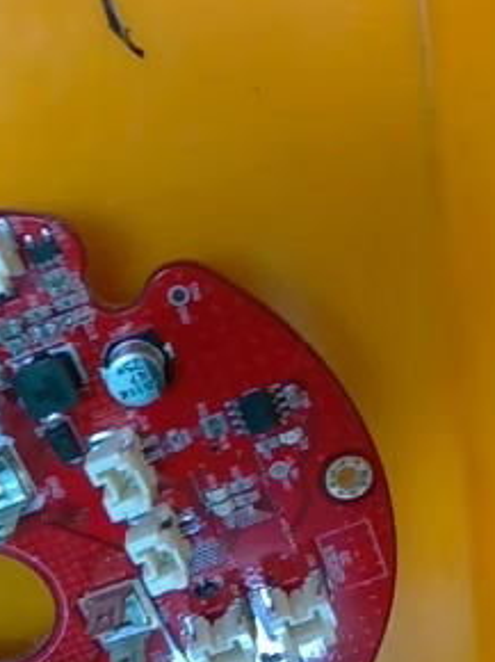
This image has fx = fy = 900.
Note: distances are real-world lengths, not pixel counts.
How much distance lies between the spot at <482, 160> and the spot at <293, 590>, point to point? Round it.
0.06 m
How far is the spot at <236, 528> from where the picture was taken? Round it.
0.11 m
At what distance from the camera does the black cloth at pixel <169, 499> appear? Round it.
no black cloth in view
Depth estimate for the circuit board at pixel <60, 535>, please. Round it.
0.11 m
